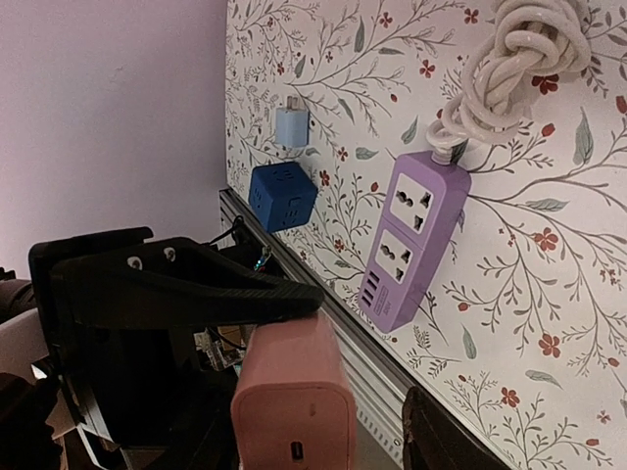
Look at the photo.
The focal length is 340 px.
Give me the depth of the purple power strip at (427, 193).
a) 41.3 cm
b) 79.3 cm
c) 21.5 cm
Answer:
c
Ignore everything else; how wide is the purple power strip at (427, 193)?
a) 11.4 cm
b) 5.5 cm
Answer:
b
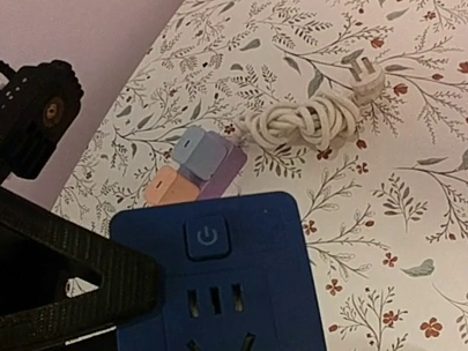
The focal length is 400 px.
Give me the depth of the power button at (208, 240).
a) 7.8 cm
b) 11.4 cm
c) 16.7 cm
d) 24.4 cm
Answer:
b
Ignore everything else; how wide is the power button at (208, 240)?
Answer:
1.2 cm
